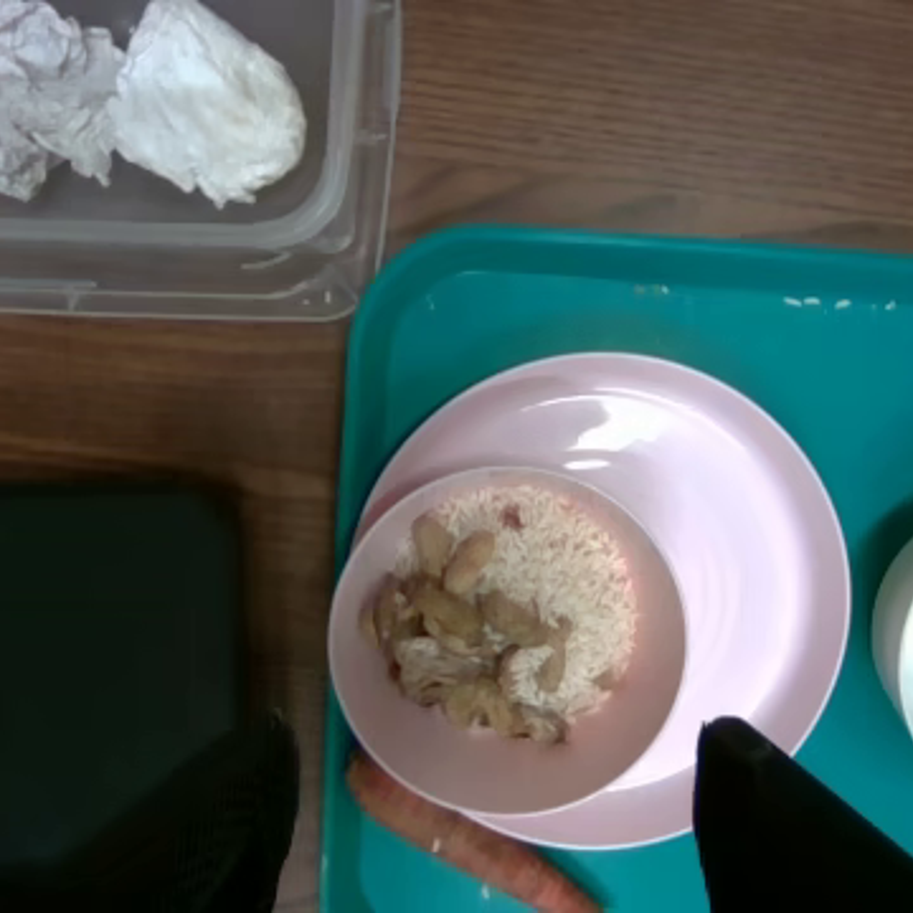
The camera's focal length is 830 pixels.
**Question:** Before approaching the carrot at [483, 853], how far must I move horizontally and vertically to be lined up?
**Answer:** Left 6 millimetres, down 195 millimetres

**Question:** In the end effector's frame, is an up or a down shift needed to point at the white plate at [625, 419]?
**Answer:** Down

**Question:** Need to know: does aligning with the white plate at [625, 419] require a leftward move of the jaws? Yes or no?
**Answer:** No

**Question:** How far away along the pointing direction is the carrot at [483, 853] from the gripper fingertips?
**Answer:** 139 millimetres

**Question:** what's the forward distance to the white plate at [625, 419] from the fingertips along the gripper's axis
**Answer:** 216 millimetres

